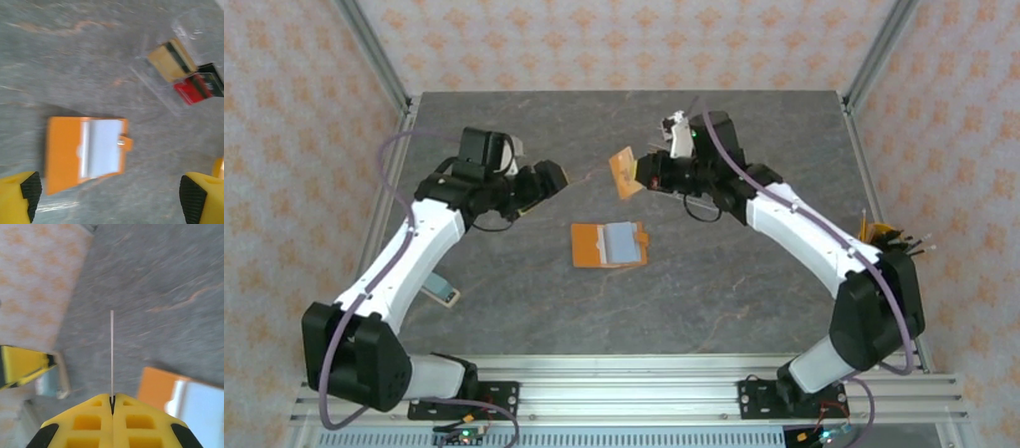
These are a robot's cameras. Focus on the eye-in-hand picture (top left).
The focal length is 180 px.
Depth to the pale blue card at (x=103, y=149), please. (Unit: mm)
Approximately 305 mm.
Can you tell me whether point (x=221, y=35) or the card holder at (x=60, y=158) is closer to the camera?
The card holder at (x=60, y=158) is the nearer one.
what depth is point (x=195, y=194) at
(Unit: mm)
It's roughly 83 mm from the lens.
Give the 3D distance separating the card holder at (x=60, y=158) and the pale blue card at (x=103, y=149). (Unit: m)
Somewhere around 0.079 m.
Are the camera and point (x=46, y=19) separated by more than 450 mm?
No.
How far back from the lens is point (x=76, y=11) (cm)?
It's about 27.9 cm away.
